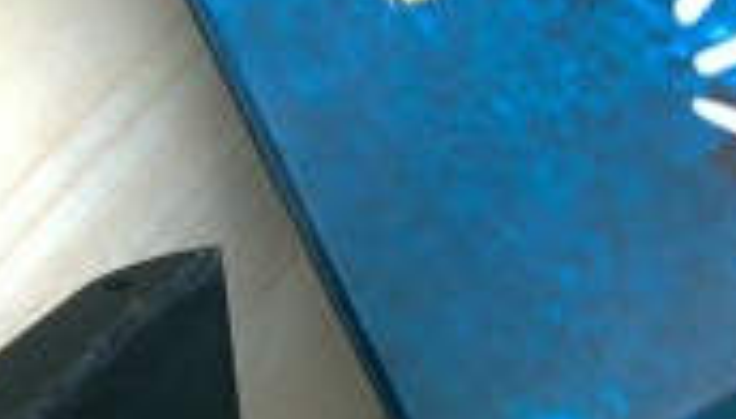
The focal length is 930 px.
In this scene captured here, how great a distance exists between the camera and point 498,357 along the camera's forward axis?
9.3 cm

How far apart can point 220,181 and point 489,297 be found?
0.192 ft

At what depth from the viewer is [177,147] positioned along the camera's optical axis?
144mm

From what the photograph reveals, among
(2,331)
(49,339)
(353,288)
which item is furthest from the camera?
(2,331)

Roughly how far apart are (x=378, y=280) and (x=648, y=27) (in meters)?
0.050

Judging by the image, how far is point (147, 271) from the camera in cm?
8.4

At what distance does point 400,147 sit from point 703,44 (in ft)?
0.141

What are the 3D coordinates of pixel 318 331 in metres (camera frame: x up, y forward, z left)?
(-0.017, 0.132, 0.006)

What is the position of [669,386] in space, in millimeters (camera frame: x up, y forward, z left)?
(-18, 90, -31)

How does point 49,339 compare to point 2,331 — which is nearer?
point 49,339

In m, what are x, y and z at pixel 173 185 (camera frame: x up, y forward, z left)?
(0.003, 0.142, 0.027)

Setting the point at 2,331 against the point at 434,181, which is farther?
the point at 2,331

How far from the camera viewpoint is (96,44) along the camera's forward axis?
0.499 ft

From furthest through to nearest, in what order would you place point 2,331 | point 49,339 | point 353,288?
1. point 2,331
2. point 353,288
3. point 49,339

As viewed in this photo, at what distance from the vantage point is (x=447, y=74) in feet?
0.360

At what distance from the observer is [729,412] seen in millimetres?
89

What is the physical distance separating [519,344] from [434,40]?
4.0cm

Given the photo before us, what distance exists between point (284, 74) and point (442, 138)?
19mm

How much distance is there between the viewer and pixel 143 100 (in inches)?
5.82

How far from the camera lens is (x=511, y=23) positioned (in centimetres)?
11.5

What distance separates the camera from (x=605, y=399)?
0.295ft

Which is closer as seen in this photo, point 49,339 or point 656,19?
point 49,339
